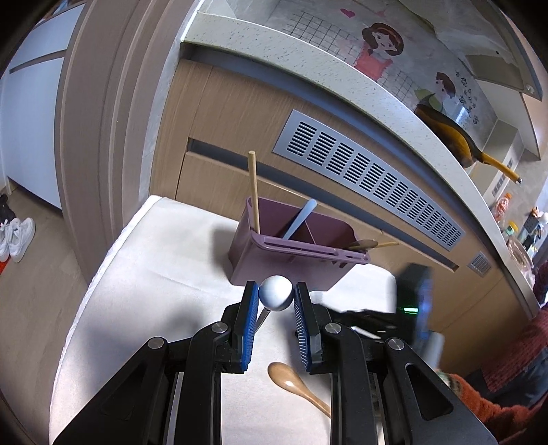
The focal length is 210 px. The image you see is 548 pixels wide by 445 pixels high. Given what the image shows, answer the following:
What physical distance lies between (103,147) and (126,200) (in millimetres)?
93

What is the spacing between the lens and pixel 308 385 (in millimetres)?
209

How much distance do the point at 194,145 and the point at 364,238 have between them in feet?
1.281

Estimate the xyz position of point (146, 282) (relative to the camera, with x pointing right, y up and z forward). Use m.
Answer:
(-0.158, -0.063, 0.219)

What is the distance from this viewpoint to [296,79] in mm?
253

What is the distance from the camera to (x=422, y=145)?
28.0cm

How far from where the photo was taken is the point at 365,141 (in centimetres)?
30.9

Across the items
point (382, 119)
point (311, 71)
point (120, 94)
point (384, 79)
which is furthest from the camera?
point (384, 79)

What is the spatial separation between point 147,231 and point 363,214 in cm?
39.6

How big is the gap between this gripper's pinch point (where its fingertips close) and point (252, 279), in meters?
0.157

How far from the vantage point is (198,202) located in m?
0.381

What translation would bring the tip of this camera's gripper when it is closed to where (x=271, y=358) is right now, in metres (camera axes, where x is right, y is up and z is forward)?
(-0.004, -0.120, 0.093)

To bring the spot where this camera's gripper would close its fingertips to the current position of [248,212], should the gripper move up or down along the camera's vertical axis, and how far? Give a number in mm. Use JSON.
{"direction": "up", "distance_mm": 57}

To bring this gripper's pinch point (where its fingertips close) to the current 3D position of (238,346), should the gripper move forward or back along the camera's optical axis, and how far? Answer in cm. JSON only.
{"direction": "back", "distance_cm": 6.1}

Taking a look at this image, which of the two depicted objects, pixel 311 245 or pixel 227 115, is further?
pixel 227 115

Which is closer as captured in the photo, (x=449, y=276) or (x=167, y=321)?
(x=167, y=321)

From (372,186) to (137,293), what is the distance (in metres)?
0.411

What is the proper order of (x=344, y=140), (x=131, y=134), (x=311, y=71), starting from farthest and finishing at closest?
(x=344, y=140)
(x=311, y=71)
(x=131, y=134)

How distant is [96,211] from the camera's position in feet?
0.786

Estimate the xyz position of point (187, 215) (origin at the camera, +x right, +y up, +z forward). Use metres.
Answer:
(-0.152, 0.028, 0.342)

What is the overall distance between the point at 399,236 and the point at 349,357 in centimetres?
47.5

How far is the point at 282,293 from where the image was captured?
10.9 cm

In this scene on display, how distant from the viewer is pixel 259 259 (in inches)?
9.88

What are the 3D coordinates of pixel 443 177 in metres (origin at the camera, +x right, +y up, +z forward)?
(0.336, 0.109, 0.313)

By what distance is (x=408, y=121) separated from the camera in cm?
25.8

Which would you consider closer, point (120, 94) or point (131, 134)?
point (120, 94)

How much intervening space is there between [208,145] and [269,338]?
1.017ft
